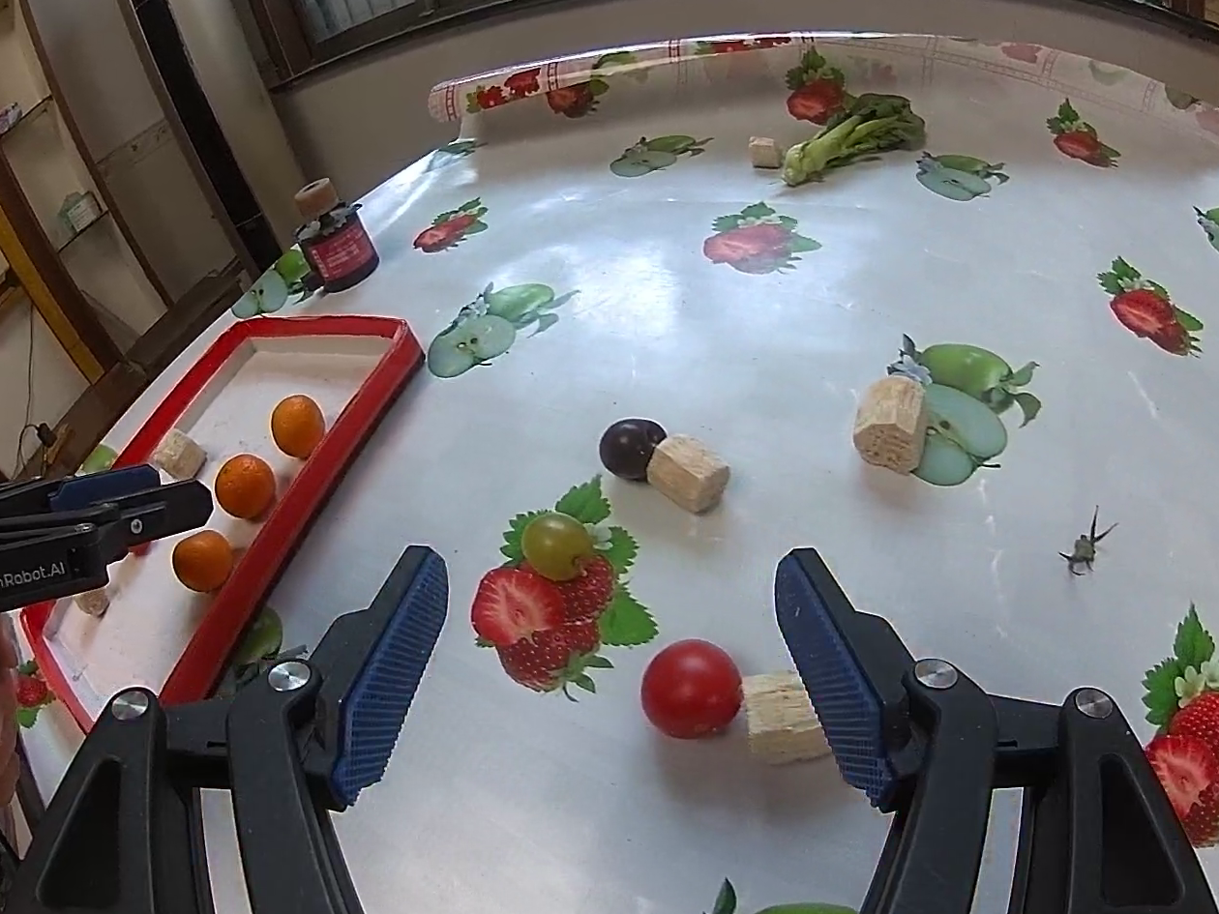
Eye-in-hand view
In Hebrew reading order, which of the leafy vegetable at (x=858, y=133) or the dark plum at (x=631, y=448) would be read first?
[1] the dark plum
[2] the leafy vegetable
2
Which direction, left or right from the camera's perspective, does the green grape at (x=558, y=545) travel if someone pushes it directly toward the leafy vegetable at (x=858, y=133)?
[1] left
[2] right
2
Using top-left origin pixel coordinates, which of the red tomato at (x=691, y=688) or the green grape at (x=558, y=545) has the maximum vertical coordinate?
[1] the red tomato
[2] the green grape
1
